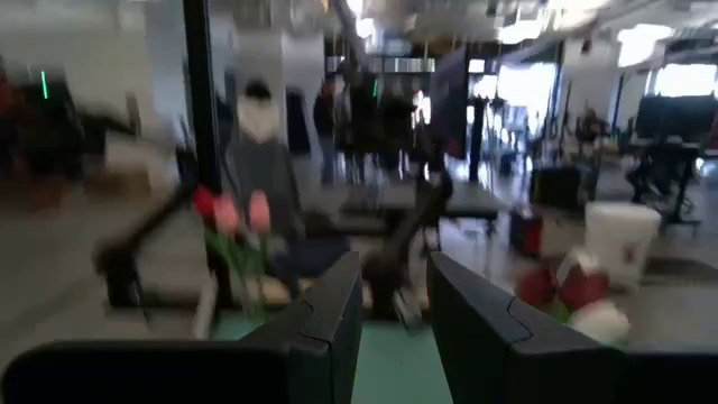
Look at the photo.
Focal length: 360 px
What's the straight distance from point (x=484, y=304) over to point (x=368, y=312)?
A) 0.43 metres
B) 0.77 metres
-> B
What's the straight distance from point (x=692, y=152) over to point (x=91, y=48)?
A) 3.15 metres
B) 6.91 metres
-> B
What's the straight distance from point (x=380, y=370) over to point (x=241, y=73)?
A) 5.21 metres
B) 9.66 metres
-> A
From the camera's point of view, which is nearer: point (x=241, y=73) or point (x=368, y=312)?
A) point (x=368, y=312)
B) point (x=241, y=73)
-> A
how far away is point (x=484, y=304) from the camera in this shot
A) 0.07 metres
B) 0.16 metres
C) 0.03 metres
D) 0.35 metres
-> A
